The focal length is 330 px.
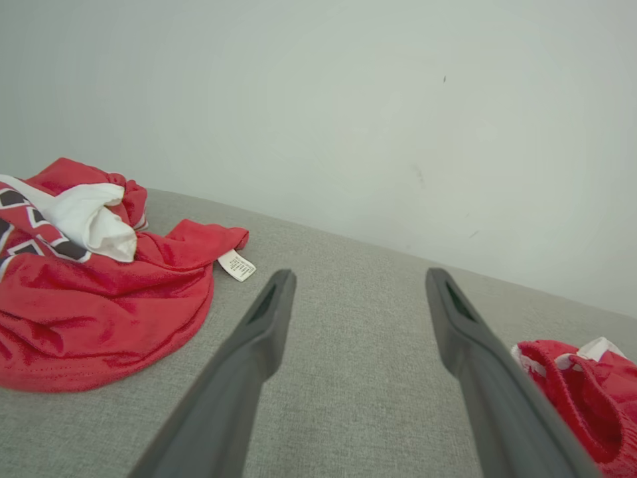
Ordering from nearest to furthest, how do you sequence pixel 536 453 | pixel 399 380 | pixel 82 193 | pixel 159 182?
pixel 536 453 < pixel 399 380 < pixel 82 193 < pixel 159 182

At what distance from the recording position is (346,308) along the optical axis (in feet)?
0.966

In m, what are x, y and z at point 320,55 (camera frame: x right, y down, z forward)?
(0.005, -0.303, 0.548)

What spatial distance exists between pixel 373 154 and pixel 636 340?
496mm

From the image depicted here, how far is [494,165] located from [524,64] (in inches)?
6.88

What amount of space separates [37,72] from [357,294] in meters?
0.675

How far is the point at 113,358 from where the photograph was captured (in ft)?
0.642

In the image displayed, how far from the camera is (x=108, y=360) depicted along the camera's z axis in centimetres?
19.3

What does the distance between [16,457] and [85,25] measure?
64.4cm

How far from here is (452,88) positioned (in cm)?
55.1

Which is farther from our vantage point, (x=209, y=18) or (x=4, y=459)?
(x=209, y=18)

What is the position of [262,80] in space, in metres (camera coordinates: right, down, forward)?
(-0.093, -0.266, 0.569)

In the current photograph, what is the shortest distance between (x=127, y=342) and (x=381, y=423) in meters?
0.164

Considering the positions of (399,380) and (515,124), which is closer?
(399,380)

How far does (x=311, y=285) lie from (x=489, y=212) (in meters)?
0.479

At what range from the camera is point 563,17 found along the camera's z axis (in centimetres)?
49.7

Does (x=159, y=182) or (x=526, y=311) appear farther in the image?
(x=159, y=182)

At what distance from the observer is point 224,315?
25.6cm

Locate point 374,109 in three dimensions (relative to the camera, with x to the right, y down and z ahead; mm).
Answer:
(99, -227, 573)

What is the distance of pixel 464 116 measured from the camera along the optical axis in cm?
56.6

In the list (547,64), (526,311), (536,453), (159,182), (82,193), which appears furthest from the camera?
(159,182)

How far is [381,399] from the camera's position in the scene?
0.216 metres

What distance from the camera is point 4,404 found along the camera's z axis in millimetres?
173
